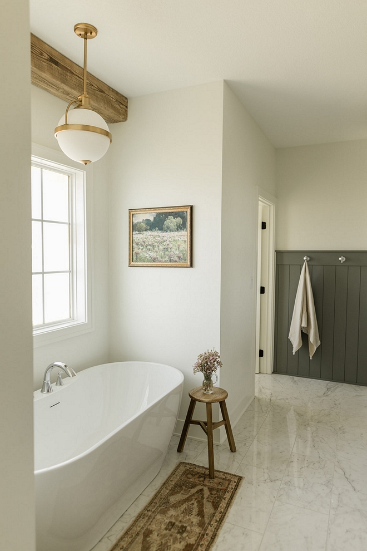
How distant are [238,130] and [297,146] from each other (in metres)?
1.61

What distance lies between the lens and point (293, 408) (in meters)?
3.59

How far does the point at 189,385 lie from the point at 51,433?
107 centimetres

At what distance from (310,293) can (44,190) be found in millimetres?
2987

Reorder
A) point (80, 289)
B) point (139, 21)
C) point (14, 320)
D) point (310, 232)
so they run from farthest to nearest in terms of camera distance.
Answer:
point (310, 232) > point (80, 289) > point (139, 21) > point (14, 320)

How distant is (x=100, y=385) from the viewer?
2.84 metres

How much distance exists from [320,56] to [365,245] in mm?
2354

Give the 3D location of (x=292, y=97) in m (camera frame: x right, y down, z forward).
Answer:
(0.89, -1.45, 3.10)

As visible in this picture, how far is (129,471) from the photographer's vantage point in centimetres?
201

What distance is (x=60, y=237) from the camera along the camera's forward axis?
2.94 metres

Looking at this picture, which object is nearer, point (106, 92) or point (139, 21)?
point (139, 21)

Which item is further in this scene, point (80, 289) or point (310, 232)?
point (310, 232)

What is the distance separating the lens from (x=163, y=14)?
204cm

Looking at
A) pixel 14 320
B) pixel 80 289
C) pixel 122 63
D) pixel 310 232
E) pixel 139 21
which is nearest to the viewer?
pixel 14 320

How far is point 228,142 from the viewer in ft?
9.54

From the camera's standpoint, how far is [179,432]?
118 inches

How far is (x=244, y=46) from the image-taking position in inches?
92.2

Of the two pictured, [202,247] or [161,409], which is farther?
[202,247]

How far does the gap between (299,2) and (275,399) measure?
10.6 ft

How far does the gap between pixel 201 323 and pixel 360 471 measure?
1455 mm

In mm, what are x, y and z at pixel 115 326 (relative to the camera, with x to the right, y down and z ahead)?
(-590, 445, 3299)

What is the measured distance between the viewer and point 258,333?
4637 mm

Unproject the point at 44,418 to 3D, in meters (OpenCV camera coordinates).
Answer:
(-0.84, 0.87, 2.31)
